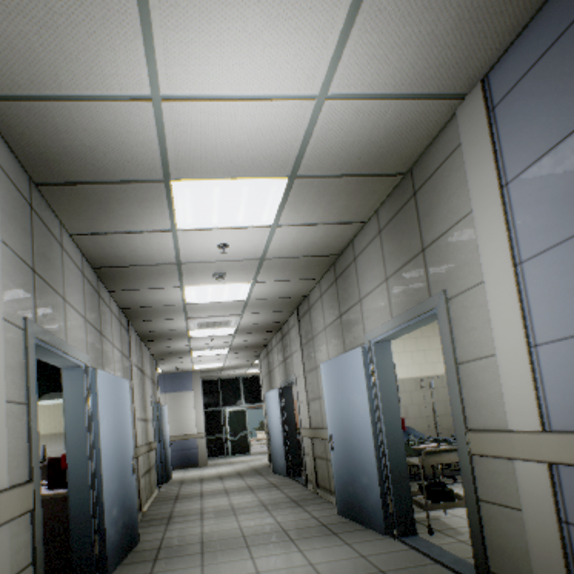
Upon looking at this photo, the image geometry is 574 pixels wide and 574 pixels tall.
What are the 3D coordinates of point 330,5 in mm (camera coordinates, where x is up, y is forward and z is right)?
(1322, 2575, 200)

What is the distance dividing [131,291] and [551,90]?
545cm

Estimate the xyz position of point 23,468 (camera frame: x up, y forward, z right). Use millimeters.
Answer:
(-1121, 2852, -1619)

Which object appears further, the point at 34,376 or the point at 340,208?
the point at 340,208

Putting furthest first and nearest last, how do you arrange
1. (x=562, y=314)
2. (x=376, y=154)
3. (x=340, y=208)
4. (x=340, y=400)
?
1. (x=340, y=400)
2. (x=340, y=208)
3. (x=376, y=154)
4. (x=562, y=314)

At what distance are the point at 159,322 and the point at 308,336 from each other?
8.94 feet

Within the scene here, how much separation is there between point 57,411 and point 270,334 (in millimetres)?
6329

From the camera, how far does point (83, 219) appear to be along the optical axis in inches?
175

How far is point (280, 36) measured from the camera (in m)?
2.72

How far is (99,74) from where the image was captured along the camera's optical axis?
2805 millimetres

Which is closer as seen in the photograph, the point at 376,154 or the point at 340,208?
the point at 376,154

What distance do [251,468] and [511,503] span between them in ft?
38.3

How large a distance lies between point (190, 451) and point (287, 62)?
49.8 ft

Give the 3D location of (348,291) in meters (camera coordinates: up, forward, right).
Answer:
(-0.09, 6.08, 0.74)

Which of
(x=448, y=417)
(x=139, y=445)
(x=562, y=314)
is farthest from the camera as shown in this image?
(x=448, y=417)

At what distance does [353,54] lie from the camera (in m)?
2.91

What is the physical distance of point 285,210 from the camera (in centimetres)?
478

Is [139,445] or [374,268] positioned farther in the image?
[139,445]

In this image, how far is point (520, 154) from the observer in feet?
9.69

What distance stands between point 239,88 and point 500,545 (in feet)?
11.0

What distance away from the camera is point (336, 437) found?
617cm

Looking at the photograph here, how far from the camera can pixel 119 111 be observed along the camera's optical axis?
3.12 meters

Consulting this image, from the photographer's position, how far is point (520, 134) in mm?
2953
